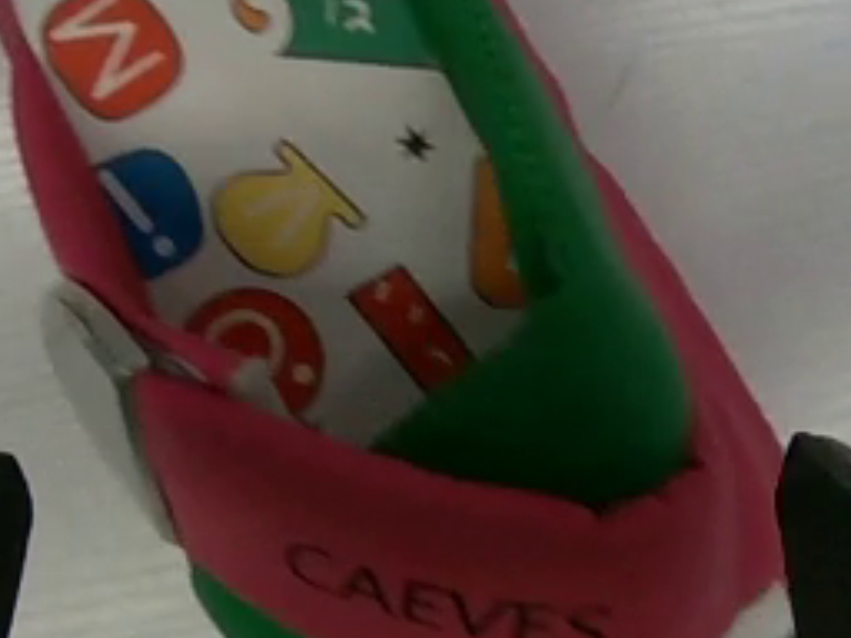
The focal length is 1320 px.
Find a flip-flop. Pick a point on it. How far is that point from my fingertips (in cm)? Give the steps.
Where the fingertips would meet: at (398, 475), depth ≈ 14.9 cm
Flip-flop: at (457, 453), depth ≈ 18.1 cm
Ahead = object depth − fingertip depth = 18.1 − 14.9 = 3.2 cm
Right of the fingertips ≈ 0.7 cm
Down from the fingertips ≈ 0.1 cm
Distance = √(ahead² + right² + down²) = √(3.2² + 0.7² + 0.1²) = 3.3 cm
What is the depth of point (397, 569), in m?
0.179
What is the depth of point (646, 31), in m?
0.250
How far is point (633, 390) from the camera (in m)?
0.177
